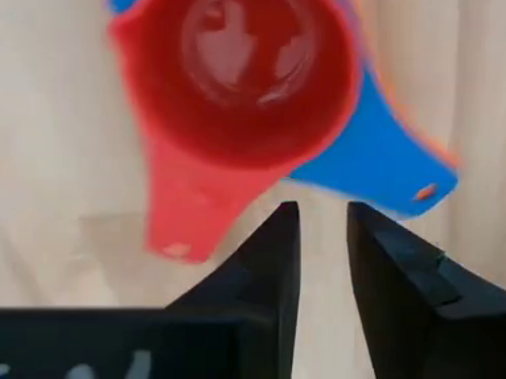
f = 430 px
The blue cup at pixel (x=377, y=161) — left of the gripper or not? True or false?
false
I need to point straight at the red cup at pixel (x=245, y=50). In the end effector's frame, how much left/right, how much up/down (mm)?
28 mm left, 30 mm up
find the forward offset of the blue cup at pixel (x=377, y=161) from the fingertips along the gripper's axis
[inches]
about 2.2 in
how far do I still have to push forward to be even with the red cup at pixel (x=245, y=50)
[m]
about 0.082 m
